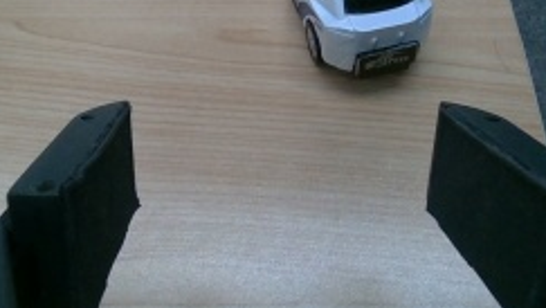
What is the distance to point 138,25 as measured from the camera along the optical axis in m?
0.198

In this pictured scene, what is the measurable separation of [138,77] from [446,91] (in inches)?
4.51

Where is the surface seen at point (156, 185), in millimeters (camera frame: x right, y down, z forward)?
(-39, 10, 164)

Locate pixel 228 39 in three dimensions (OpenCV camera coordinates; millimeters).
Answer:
(-18, -46, 192)

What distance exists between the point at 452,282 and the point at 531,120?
6.5 cm

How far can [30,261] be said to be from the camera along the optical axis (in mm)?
69

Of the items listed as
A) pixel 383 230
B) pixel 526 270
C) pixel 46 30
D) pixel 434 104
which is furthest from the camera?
pixel 46 30

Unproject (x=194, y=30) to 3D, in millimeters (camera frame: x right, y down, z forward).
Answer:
(-32, -51, 195)

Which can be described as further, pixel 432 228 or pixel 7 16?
pixel 7 16

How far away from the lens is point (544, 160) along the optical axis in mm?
79

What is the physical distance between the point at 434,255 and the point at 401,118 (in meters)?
0.048

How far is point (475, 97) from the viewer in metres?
0.176

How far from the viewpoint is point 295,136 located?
0.562ft

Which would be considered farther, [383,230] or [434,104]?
[434,104]

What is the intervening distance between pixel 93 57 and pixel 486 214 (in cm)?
15.8

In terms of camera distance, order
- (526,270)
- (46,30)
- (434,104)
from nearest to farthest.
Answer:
(526,270)
(434,104)
(46,30)

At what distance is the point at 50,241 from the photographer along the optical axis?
0.068 meters

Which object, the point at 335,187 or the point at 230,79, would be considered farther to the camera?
the point at 230,79

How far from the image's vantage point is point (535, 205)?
2.91 inches

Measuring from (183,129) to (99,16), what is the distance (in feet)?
0.231

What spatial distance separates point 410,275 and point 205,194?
0.219 feet

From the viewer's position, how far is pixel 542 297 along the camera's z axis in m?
0.076

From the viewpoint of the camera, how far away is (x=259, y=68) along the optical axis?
18.5 centimetres
